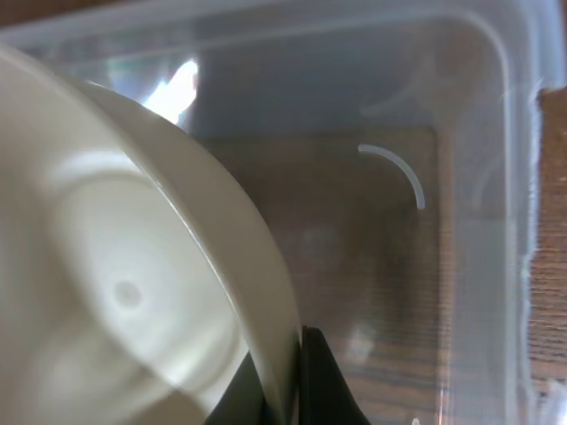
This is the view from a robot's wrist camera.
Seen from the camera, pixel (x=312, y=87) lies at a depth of 18.2 cm.
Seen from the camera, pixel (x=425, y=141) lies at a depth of 16.5 cm.
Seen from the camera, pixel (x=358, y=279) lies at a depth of 17.4 cm.
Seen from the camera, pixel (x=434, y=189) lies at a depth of 16.4 cm.
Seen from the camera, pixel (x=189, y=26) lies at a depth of 20.7 cm.
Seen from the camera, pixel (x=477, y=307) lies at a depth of 15.7 cm.
